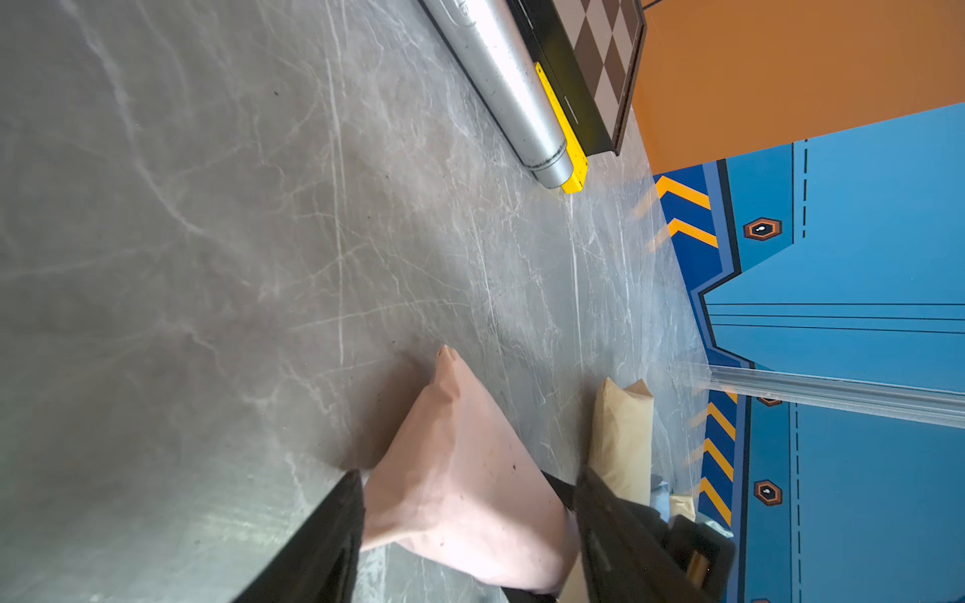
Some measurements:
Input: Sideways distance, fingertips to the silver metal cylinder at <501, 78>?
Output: For the silver metal cylinder at <501, 78>: 1.6 centimeters right.
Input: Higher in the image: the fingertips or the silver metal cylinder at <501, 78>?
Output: The silver metal cylinder at <501, 78> is higher in the image.
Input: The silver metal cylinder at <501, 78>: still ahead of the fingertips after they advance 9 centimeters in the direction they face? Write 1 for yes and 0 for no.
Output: 1
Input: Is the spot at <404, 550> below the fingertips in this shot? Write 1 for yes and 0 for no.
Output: 1.
